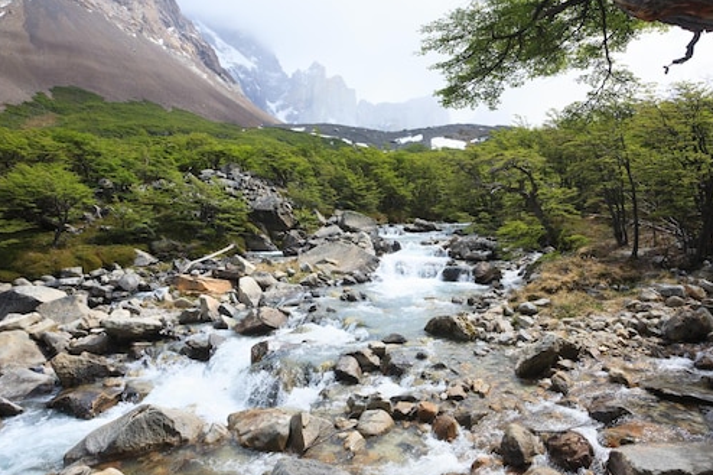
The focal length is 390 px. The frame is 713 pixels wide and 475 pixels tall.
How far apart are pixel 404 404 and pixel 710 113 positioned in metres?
12.2

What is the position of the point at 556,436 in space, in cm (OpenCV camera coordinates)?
(243, 240, 469)

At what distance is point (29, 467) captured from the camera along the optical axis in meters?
5.79

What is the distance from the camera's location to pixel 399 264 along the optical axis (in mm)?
17887

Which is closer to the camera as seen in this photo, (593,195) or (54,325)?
(54,325)

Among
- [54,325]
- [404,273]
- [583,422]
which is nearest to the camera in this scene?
[583,422]

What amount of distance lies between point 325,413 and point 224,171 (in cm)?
2759

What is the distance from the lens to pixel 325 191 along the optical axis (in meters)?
33.0

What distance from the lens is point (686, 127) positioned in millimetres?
11171

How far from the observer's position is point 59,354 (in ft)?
27.5

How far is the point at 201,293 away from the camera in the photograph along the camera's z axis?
13750 mm

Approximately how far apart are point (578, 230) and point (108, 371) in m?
18.9

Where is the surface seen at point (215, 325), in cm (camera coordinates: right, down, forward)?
(-361, 227, 1078)

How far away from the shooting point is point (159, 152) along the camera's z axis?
28.6 m

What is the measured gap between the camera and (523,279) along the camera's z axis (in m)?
14.2

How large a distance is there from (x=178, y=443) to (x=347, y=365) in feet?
9.51

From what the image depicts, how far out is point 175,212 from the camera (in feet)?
64.6

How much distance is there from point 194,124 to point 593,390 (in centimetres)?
8267

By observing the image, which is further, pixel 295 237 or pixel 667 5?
pixel 295 237

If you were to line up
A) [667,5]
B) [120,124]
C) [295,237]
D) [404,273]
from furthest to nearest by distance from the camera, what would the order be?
[120,124] → [295,237] → [404,273] → [667,5]

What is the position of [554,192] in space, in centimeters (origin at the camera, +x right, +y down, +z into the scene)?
(796, -180, 1499)

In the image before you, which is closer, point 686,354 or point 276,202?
point 686,354

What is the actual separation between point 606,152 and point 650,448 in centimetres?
1208
